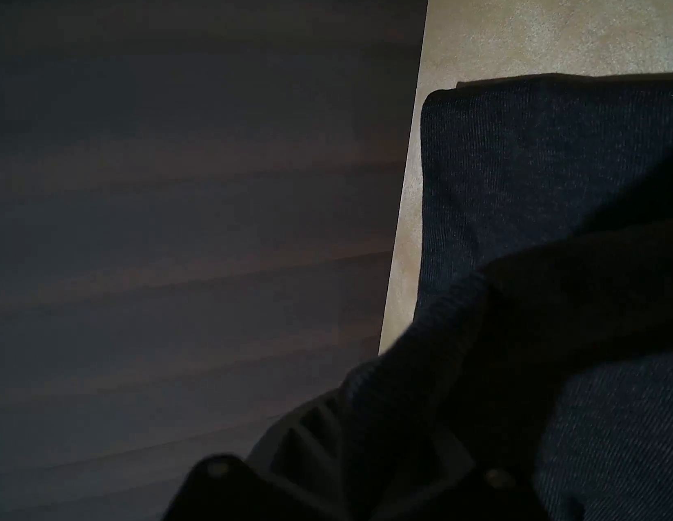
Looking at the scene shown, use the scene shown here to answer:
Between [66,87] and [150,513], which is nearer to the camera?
[66,87]

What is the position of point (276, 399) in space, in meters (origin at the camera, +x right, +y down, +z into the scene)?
(-0.169, 0.386, 1.087)

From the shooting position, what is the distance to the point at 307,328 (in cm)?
100.5

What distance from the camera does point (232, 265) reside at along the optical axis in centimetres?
83.7

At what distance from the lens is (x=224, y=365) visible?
95.9 centimetres

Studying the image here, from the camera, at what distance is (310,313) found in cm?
98.5

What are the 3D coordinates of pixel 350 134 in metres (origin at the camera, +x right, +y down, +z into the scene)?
(0.027, -0.252, 0.791)

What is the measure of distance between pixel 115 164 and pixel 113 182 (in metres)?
0.034

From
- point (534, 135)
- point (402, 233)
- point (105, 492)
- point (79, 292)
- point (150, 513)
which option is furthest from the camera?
point (150, 513)

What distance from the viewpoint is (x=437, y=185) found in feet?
0.684

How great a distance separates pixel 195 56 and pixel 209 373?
0.691 meters

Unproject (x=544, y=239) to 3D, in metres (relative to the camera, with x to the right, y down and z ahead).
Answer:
(0.087, -0.009, 0.159)

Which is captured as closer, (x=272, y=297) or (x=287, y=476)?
(x=287, y=476)

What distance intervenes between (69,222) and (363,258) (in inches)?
24.00

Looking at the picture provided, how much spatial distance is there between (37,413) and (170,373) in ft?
1.051

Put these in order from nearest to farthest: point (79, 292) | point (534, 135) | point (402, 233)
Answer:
point (534, 135)
point (402, 233)
point (79, 292)

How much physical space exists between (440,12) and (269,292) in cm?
75.0

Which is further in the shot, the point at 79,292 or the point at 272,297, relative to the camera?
the point at 272,297

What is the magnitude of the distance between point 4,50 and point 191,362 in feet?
2.312

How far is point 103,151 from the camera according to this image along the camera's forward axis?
0.638 meters

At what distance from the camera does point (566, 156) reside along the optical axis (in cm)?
14.1

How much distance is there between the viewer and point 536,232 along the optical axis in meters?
0.161

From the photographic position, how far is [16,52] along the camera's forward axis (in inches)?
20.18
